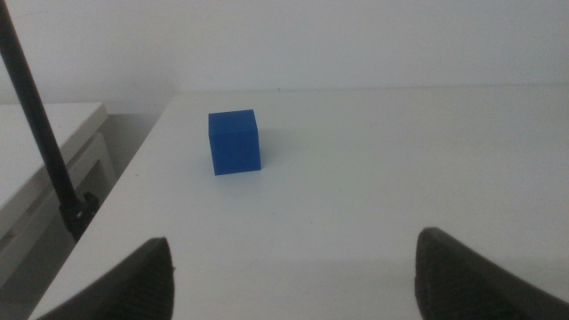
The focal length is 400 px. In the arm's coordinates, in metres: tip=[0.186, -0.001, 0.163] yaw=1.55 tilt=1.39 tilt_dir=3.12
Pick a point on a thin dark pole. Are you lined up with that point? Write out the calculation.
Thin dark pole: pixel (40, 116)
Going straight down, the gripper lands: below the picture
Error right in the picture ≈ -0.268 m
Error up in the picture ≈ 0.315 m
Picture right, in the arm's axes = (cos(yaw), sin(yaw)) = (cos(1.55), sin(1.55)) = (0.021, 1.000)
Picture up, in the arm's axes = (-sin(yaw), cos(yaw)) = (-1.000, 0.021)
Move = error right · picture right + error up · picture up = -0.268 · (0.021, 1.000) + 0.315 · (-1.000, 0.021) = (-0.321, -0.261) m
Target = tip + move = (0.186, -0.001) + (-0.321, -0.261) = (-0.135, -0.262) m
Length of the move = √((-0.321)² + (-0.261)²) = 0.414 m
Lined up (within 0.02 m)? 0.414 ≥ 0.02, so no
